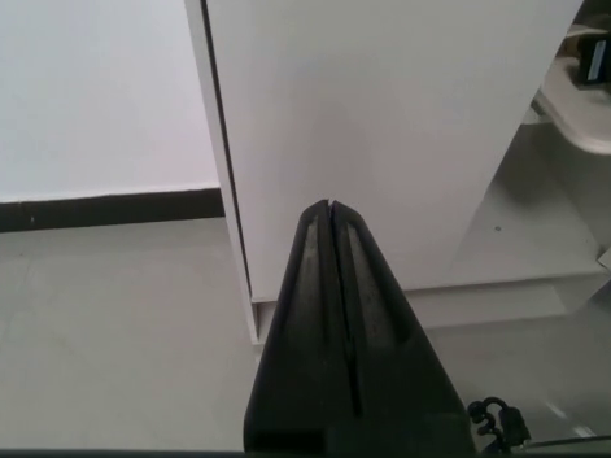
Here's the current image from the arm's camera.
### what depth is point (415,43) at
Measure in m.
0.258 metres

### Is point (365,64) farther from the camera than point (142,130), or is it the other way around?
Point (142,130)

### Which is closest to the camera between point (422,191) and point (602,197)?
Point (422,191)

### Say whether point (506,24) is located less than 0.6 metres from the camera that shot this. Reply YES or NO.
YES

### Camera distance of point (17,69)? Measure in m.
0.475 metres

